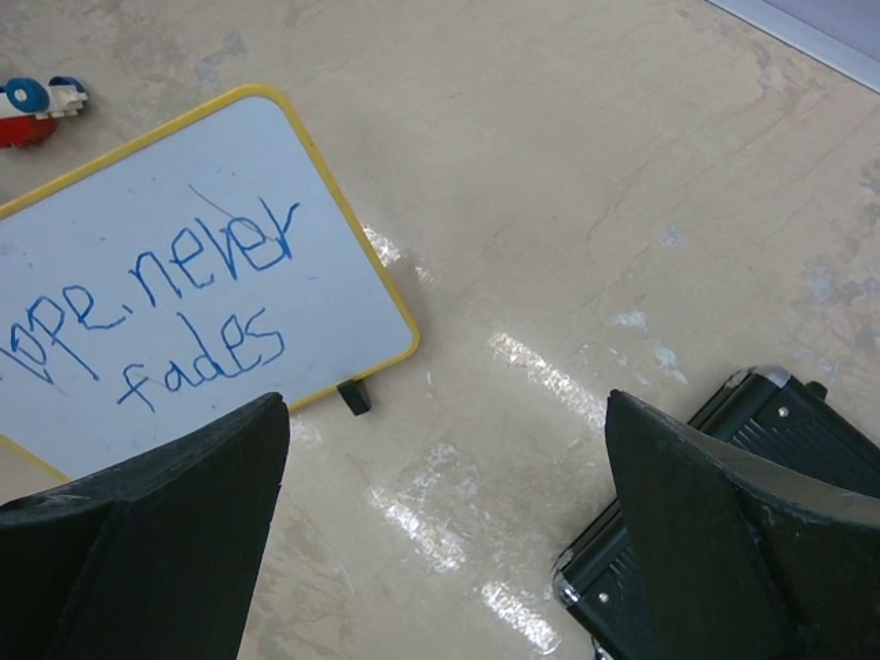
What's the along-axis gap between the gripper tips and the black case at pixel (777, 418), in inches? 4 in.
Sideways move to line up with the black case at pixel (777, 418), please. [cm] Right: 20 cm.
